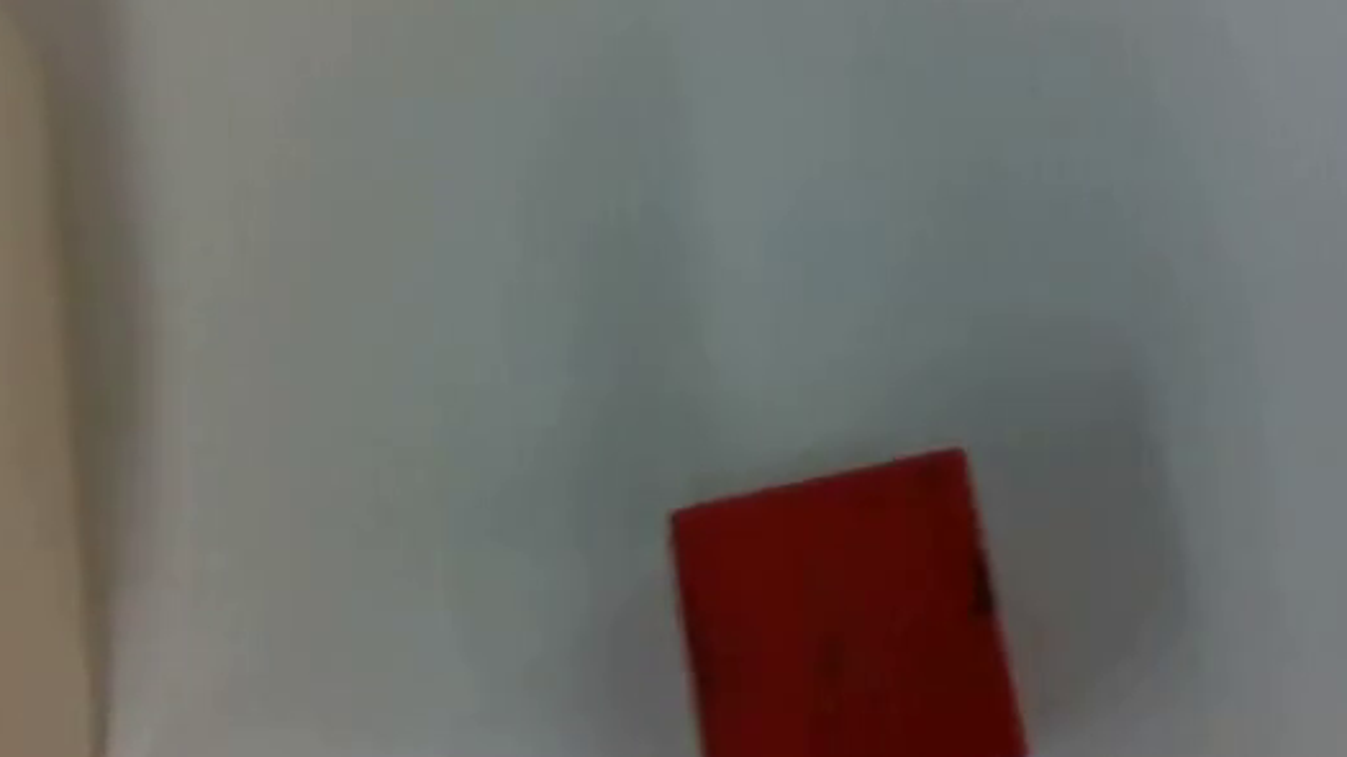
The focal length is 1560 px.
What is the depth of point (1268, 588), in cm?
27.9
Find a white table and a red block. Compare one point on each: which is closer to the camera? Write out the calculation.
White table: at (673, 160), depth ~ 31.0 cm
Red block: at (847, 635), depth ~ 23.4 cm
Comparison: 23.4 < 31.0
Answer: red block
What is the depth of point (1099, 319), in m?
0.294
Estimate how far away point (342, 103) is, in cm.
32.1
